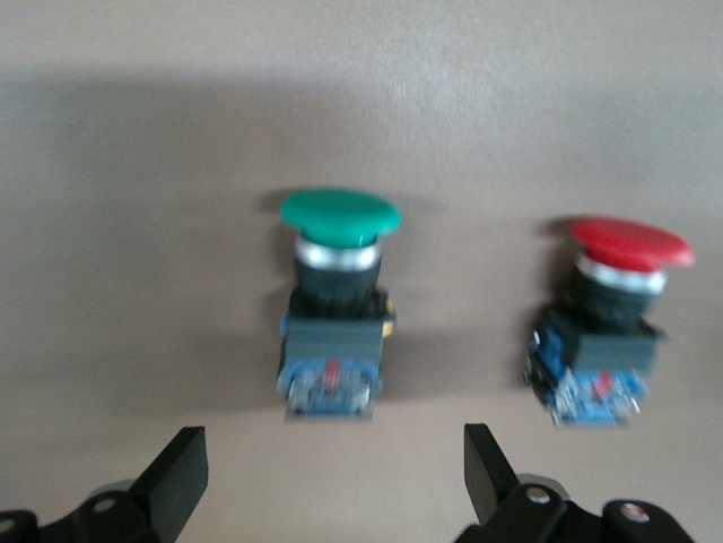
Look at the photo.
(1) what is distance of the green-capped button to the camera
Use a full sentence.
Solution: The picture puts the green-capped button at a depth of 143 mm.
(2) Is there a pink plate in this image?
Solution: No
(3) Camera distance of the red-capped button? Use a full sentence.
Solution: Measured from the camera, the red-capped button is 155 mm away.
